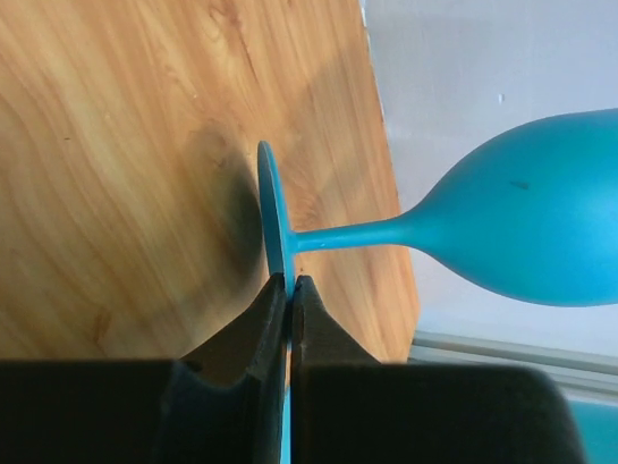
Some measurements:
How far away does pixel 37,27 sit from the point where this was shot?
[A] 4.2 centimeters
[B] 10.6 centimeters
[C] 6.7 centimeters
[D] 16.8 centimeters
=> B
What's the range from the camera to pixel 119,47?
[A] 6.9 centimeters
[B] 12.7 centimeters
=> B
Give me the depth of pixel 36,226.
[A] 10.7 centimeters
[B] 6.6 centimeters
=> A
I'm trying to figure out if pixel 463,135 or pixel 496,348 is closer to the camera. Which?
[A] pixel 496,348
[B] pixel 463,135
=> B
